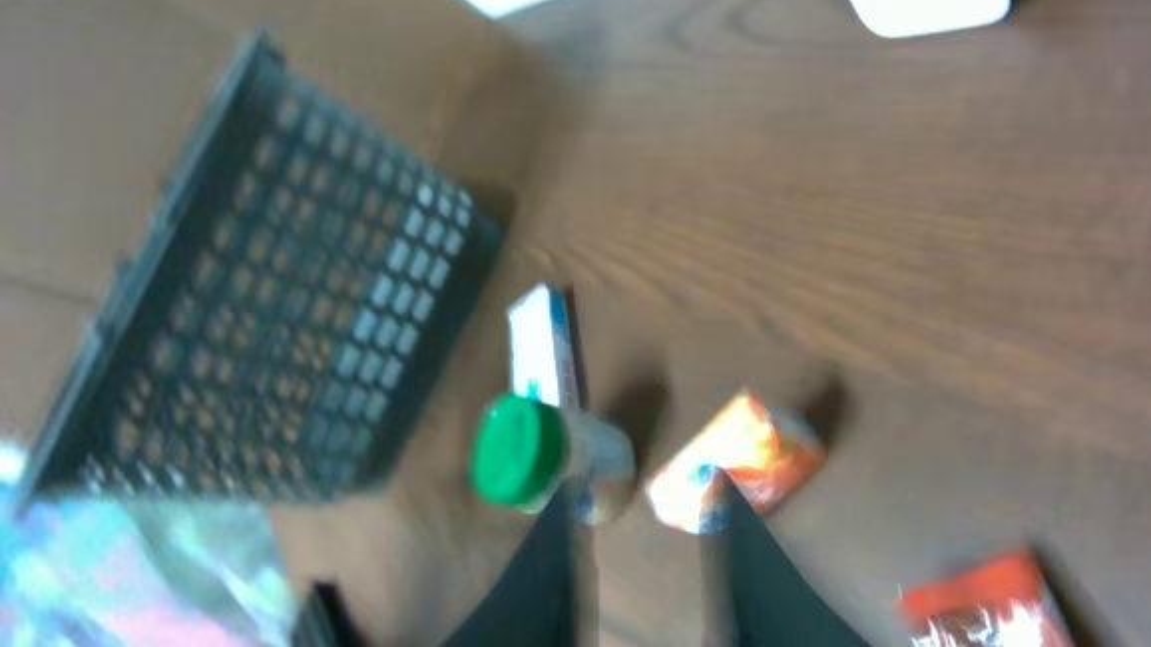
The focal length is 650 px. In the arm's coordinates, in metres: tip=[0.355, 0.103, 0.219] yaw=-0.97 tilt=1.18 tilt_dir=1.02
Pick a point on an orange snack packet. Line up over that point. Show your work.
Orange snack packet: pixel (753, 444)
Where the gripper would land: (1076, 634)
Gap right in the picture ≈ -0.097 m
Gap up in the picture ≈ 0.082 m
Picture right, in the arm's axes = (cos(yaw), sin(yaw)) = (cos(-0.97), sin(-0.97)) = (0.565, -0.825)
Picture up, in the arm's axes = (-sin(yaw), cos(yaw)) = (0.825, 0.565)
Move = gap right × picture right + gap up × picture up = -0.097 × (0.565, -0.825) + 0.082 × (0.825, 0.565) = (0.013, 0.126) m
Target = tip + move = (0.355, 0.103) + (0.013, 0.126) = (0.368, 0.229) m
Distance to move = √(0.013² + 0.126²) = 0.127 m
Lined up to begin with (within 0.02 m)? 0.127 ≥ 0.02, so no
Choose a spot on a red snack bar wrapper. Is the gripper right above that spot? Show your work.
Red snack bar wrapper: pixel (980, 608)
Where the gripper would land: (1076, 634)
Gap right in the picture ≈ -0.026 m
Gap up in the picture ≈ 0.009 m
Picture right, in the arm's axes = (cos(yaw), sin(yaw)) = (cos(-0.97), sin(-0.97)) = (0.565, -0.825)
Picture up, in the arm's axes = (-sin(yaw), cos(yaw)) = (0.825, 0.565)
Move = gap right × picture right + gap up × picture up = -0.026 × (0.565, -0.825) + 0.009 × (0.825, 0.565) = (-0.007, 0.027) m
Target = tip + move = (0.355, 0.103) + (-0.007, 0.027) = (0.348, 0.130) m
Distance to move = √((-0.007)² + 0.027²) = 0.028 m
Lined up (within 0.02 m)? 0.028 ≥ 0.02, so no
